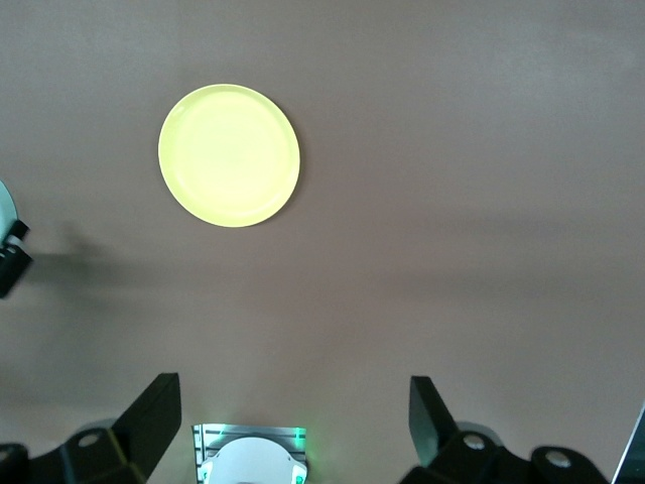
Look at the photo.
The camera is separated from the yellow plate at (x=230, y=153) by 52.5 cm.
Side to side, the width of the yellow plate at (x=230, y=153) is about 18.7 cm.
